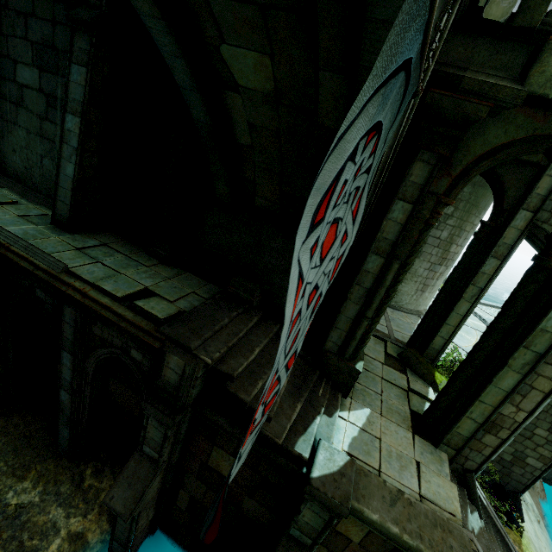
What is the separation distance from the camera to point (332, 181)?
1.48m

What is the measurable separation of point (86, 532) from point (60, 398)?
3445mm

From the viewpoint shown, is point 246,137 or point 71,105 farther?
point 71,105

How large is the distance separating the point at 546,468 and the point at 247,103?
14.6m

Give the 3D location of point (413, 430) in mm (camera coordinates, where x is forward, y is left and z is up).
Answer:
(6918, -3448, -3881)

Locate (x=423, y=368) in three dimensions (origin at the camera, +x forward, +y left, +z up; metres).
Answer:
(9.28, -4.95, -3.12)

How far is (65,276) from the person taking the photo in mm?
6117

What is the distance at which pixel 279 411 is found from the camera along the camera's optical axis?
550 centimetres

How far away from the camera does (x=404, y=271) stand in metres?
6.04

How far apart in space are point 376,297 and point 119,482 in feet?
22.0

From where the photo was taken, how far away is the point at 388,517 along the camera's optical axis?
476 cm

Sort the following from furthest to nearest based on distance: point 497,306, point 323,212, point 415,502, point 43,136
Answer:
point 497,306, point 43,136, point 415,502, point 323,212

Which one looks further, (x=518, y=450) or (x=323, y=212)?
(x=518, y=450)

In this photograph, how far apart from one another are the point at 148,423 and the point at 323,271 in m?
5.44

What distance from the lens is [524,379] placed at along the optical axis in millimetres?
5562

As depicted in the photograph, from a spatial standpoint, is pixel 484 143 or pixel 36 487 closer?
pixel 484 143

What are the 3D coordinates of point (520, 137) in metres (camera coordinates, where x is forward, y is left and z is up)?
(4.73, -4.19, 2.37)

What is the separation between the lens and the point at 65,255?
22.5ft

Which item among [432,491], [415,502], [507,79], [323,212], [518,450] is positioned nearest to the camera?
[323,212]

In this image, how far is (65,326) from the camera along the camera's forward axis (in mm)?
6141

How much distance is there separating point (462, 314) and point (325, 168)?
10117 mm

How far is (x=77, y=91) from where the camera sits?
6938mm

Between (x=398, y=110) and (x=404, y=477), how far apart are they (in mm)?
6593
